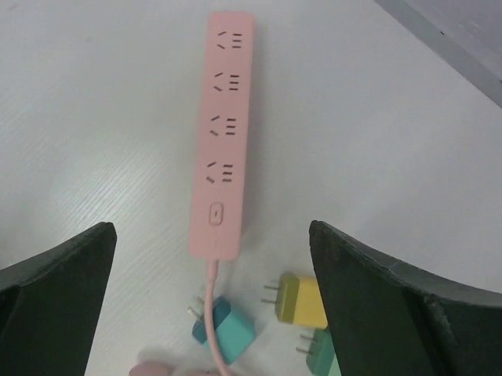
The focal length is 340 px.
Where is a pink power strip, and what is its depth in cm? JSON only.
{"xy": [214, 238], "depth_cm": 28.6}
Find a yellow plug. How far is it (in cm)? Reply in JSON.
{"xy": [300, 307], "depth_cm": 30.1}
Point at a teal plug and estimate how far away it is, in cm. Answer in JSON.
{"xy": [235, 328], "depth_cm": 30.1}
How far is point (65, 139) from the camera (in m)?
0.344
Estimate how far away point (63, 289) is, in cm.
10.0
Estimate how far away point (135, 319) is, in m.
0.332
